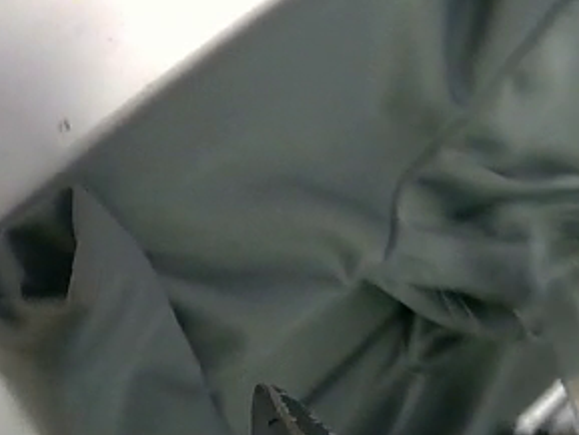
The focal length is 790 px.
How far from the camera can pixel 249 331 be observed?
237mm

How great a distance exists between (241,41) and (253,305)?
3.02 inches

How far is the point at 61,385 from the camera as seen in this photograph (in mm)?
190

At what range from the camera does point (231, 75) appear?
0.212 m

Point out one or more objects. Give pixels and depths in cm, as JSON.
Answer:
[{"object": "shirt", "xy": [113, 321], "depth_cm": 19.6}]

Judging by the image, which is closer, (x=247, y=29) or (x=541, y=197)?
(x=247, y=29)

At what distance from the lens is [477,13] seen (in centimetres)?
26.5

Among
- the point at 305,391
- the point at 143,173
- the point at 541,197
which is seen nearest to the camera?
the point at 143,173

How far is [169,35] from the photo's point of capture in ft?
0.647

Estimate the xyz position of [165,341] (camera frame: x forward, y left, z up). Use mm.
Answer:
(210, 34, -34)

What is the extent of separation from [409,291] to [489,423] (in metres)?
0.097

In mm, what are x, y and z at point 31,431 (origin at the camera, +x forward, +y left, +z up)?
(205, 71, -59)

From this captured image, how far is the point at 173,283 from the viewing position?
21.9cm

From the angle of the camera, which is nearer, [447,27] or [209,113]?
[209,113]

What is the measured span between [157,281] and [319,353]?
8.0 centimetres

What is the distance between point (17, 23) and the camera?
170mm

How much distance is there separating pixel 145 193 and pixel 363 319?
0.105 meters

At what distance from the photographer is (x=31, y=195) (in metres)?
0.185
